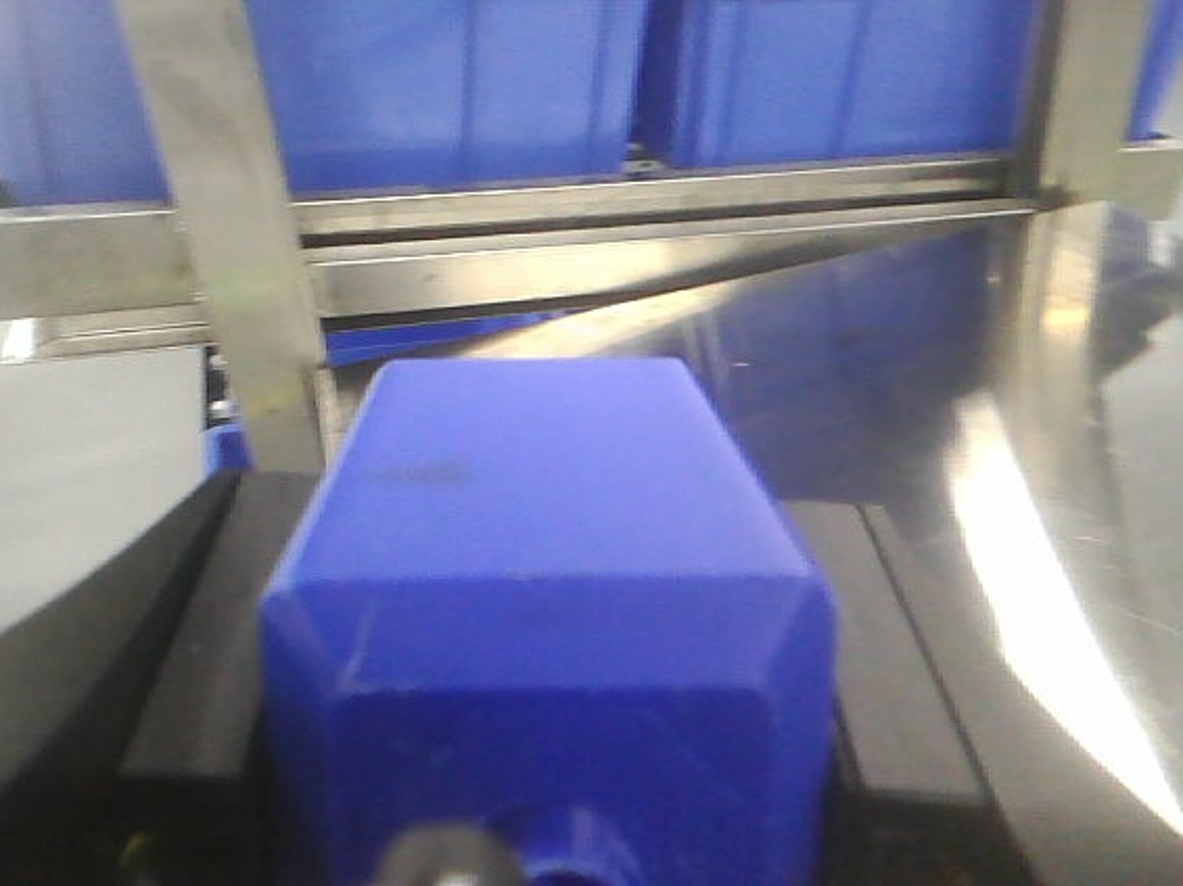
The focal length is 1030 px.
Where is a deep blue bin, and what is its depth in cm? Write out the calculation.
Pixel: (550, 619)
Opposite edges: (264, 622), (832, 622)
Size in pixels = 832 - 264 = 568 px
Actual size ≈ 4.1 cm
Depth = focal length * actual size / size in pixels = 1030 * 4.1 / 568 = 7.4 cm
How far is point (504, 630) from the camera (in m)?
0.073
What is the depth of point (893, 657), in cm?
8.6
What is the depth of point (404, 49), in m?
0.708
